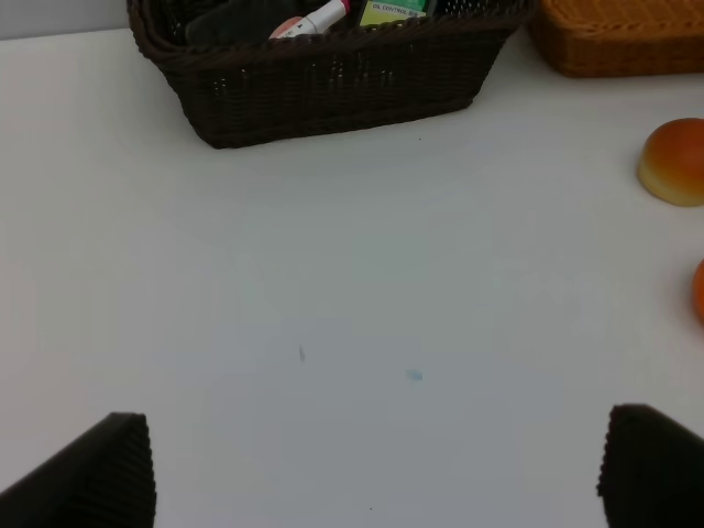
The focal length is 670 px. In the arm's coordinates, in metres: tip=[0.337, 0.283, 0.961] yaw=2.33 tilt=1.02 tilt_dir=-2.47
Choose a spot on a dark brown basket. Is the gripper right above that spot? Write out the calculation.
Dark brown basket: at (353, 77)
Spot straight below the gripper: below the picture
Error right in the picture ≈ 0.025 m
Error up in the picture ≈ 0.359 m
Picture right, in the arm's axes = (cos(yaw), sin(yaw)) = (cos(2.33), sin(2.33)) = (-0.688, 0.725)
Picture up, in the arm's axes = (-sin(yaw), cos(yaw)) = (-0.725, -0.688)
Move = error right × picture right + error up × picture up = 0.025 × (-0.688, 0.725) + 0.359 × (-0.725, -0.688) = (-0.277, -0.229) m
Target = tip + move = (0.337, 0.283) + (-0.277, -0.229) = (0.060, 0.054) m
Distance to move = √((-0.277)² + (-0.229)²) = 0.359 m
Lined up (within 0.02 m)? 0.359 ≥ 0.02, so no
